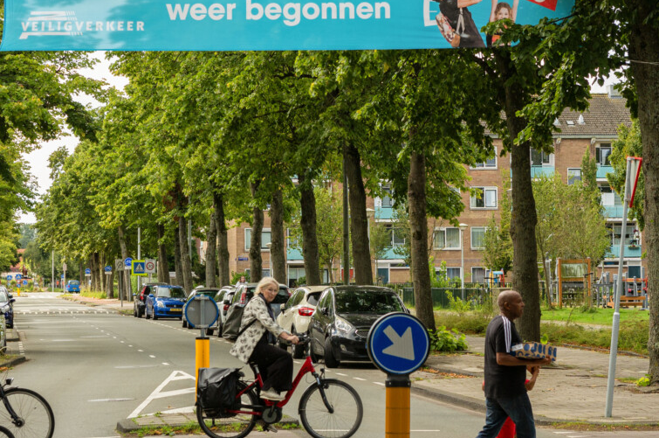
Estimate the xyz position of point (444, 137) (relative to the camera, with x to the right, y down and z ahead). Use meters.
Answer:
(2.40, -1.70, 24.80)

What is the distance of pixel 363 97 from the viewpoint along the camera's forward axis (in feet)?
83.4

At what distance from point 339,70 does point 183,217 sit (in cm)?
3201

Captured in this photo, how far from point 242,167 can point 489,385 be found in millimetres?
23790

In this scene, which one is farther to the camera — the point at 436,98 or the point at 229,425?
the point at 436,98

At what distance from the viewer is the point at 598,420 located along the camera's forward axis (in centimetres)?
1518

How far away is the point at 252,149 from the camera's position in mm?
32863

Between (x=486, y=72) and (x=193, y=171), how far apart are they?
53.0 feet

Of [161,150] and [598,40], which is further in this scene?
[161,150]

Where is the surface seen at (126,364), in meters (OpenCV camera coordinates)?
(-4.52, 3.22, 26.42)

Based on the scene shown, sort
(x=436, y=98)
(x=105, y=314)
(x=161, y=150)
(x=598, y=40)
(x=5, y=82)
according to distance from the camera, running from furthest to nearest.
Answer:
(x=105, y=314) → (x=161, y=150) → (x=5, y=82) → (x=436, y=98) → (x=598, y=40)

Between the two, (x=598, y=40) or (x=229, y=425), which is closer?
(x=229, y=425)

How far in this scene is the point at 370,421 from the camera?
15346mm

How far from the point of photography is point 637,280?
74956mm

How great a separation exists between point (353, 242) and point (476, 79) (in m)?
9.17

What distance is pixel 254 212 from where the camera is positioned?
43226mm

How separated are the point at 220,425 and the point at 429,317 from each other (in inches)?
594

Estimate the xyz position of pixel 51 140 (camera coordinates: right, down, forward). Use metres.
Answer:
(-6.92, -1.96, 29.32)

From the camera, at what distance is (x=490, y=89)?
23.7 meters

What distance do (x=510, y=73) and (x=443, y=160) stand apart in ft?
34.3

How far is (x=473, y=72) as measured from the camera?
23.0 m

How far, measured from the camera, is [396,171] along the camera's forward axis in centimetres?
3255

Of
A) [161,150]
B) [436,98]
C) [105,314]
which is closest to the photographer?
[436,98]
